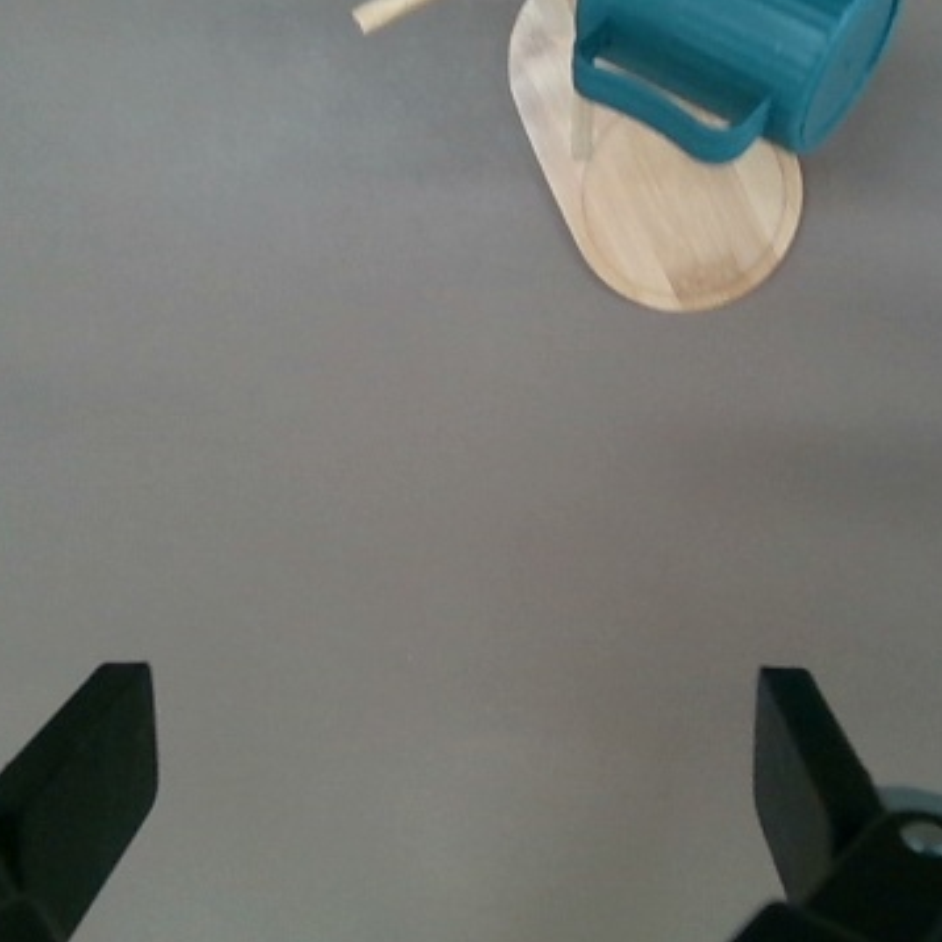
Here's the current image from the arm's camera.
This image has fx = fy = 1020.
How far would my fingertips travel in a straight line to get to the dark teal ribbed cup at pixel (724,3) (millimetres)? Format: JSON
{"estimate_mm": 273}
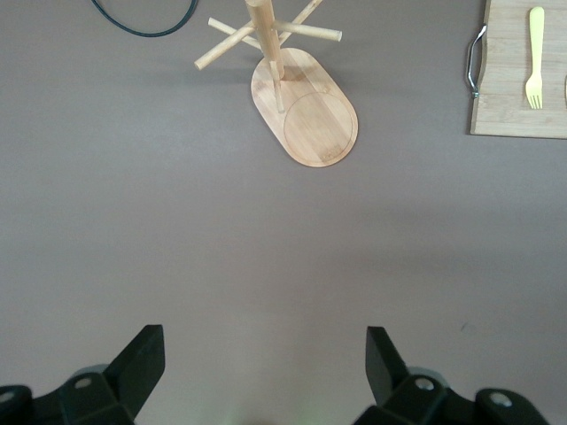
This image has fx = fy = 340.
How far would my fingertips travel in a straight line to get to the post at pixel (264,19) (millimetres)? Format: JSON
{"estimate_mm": 320}
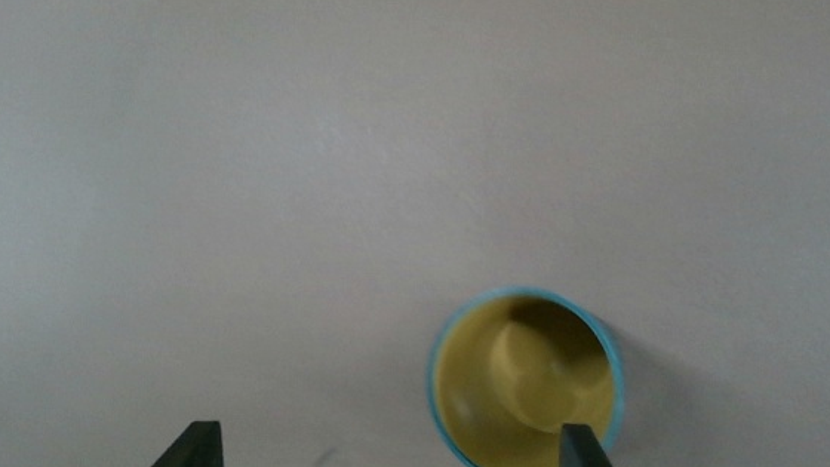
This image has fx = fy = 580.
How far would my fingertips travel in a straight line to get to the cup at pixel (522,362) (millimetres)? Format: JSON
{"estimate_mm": 178}
